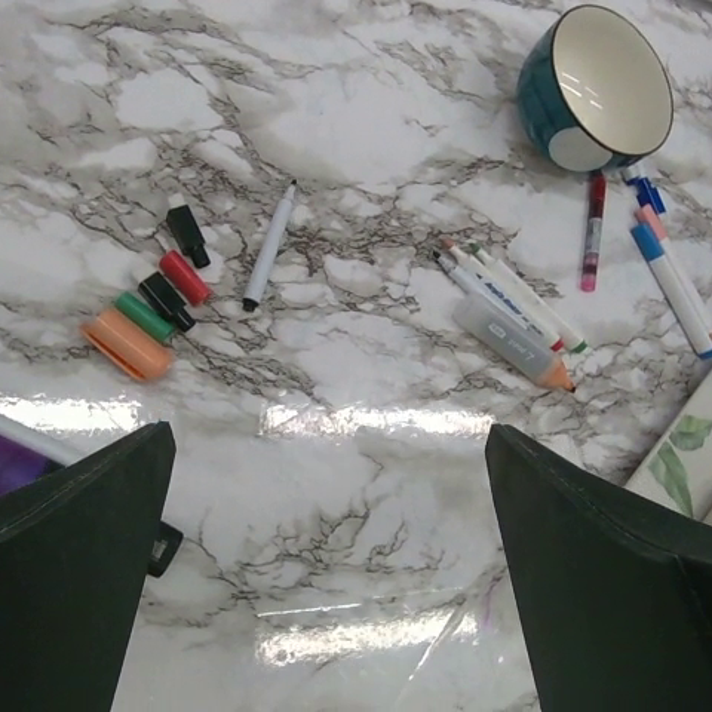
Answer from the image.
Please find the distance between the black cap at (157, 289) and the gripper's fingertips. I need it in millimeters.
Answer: ~187 mm
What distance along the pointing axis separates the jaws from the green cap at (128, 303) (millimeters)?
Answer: ~130 mm
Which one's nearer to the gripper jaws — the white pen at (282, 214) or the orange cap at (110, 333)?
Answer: the orange cap
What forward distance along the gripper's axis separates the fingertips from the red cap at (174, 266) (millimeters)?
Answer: ~154 mm
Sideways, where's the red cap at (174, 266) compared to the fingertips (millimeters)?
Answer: 88 mm left
